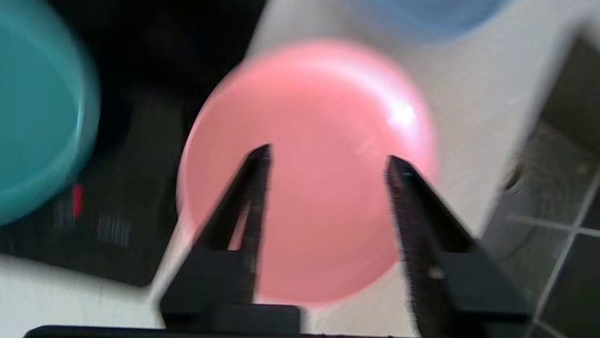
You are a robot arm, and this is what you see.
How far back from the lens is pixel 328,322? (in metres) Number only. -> 0.303
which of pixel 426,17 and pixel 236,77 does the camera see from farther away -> pixel 426,17
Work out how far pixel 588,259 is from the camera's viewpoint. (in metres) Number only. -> 0.670
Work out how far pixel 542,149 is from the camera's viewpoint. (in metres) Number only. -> 0.659
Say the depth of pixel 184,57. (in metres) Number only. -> 0.236
